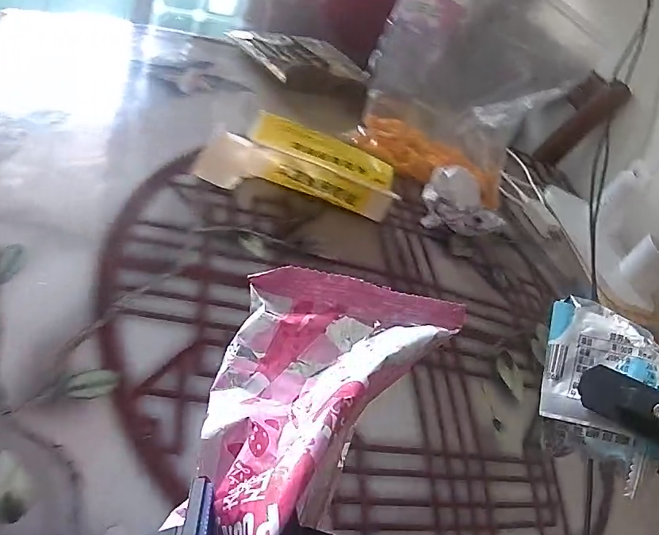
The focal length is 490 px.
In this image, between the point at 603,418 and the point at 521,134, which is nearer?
the point at 603,418

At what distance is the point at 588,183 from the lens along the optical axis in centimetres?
73.7

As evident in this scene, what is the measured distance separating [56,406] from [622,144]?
0.800 meters

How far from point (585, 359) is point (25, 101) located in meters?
0.449

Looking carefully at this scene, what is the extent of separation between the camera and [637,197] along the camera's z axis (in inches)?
23.32

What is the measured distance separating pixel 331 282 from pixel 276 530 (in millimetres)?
101

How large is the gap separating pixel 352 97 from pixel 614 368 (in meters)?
0.462

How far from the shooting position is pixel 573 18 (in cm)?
41.5

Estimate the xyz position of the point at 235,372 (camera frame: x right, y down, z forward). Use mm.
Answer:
(-26, 29, 134)

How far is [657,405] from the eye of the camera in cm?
15.3

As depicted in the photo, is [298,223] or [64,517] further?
[298,223]

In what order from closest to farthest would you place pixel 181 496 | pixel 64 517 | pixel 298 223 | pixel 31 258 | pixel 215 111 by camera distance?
pixel 64 517, pixel 181 496, pixel 31 258, pixel 298 223, pixel 215 111

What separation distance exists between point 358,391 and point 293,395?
0.055ft

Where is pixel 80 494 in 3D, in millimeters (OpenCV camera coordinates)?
(-108, 97, 176)

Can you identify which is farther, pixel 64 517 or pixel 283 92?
pixel 283 92

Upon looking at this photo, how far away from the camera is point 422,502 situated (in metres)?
0.248

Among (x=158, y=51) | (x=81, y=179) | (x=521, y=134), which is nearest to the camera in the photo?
(x=81, y=179)

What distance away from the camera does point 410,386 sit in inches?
11.91

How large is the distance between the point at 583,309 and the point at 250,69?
465 mm

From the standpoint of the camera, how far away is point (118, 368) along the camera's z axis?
0.227 metres

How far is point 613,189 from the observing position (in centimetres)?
61.5

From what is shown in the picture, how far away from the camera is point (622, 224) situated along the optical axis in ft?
2.015

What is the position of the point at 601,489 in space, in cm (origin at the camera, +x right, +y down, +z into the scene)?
(23.3, 16.2, 32.6)
